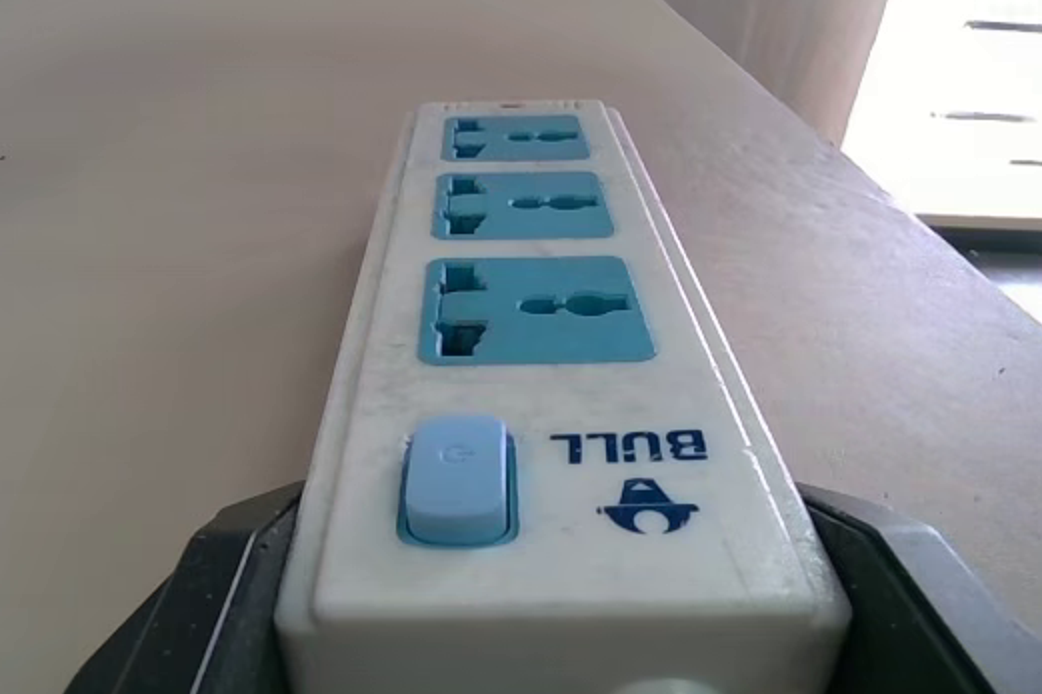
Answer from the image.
Question: Would placing the power strip require more free space than placing the blue switch?
Answer: yes

Question: If a claw at its widest opening fit the blue switch with no room to spare, could it pick up the power strip?
Answer: no

